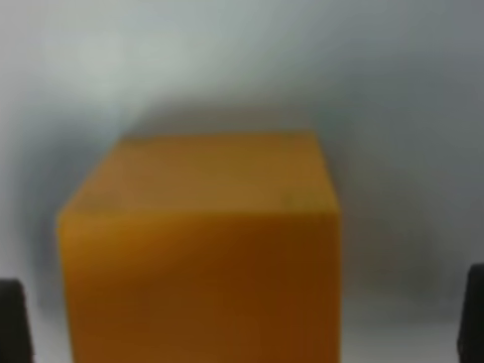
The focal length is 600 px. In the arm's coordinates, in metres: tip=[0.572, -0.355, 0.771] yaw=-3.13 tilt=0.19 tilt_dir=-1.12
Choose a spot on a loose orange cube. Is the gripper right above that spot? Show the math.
Loose orange cube: pixel (197, 259)
Where the gripper would land: (231, 299)
Gap right in the picture ≈ -0.005 m
Gap up in the picture ≈ 0.022 m
Picture right, in the arm's axes = (cos(yaw), sin(yaw)) = (cos(-3.13), sin(-3.13)) = (-1.000, -0.012)
Picture up, in the arm's axes = (-sin(yaw), cos(yaw)) = (0.012, -1.000)
Move = gap right × picture right + gap up × picture up = -0.005 × (-1.000, -0.012) + 0.022 × (0.012, -1.000) = (0.005, -0.022) m
Goal = tip + move = (0.572, -0.355) + (0.005, -0.022) = (0.577, -0.377) m
Length of the move = √(0.005² + (-0.022)²) = 0.023 m
Lined up (within 0.02 m)? 0.023 ≥ 0.02, so no
